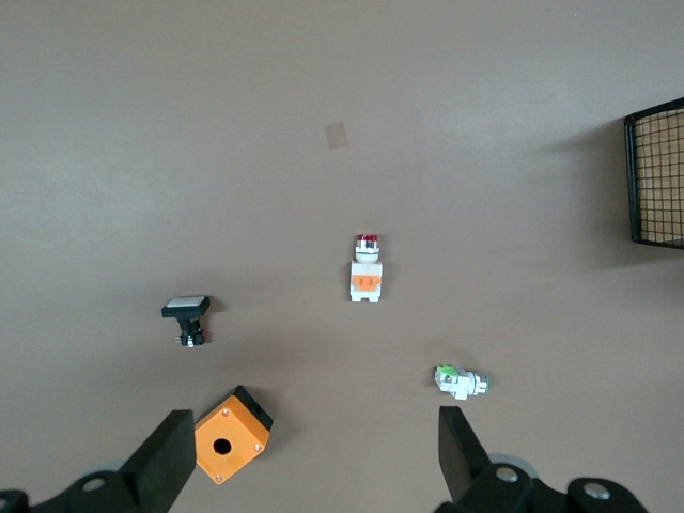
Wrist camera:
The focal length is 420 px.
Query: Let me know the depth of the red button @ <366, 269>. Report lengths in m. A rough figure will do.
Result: 0.51m.
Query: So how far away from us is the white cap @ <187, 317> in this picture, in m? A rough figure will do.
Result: 0.50m.
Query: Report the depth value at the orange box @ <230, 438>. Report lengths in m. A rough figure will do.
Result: 0.49m.
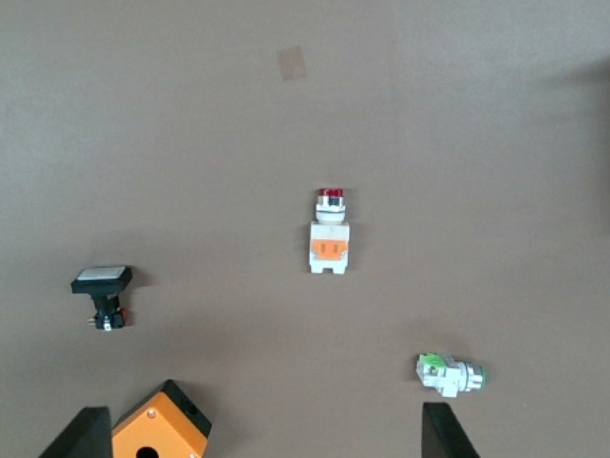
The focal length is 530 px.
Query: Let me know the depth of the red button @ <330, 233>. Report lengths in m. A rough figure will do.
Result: 0.51m.
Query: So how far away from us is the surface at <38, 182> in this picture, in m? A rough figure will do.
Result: 0.52m.
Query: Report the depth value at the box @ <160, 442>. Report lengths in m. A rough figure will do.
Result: 0.50m.
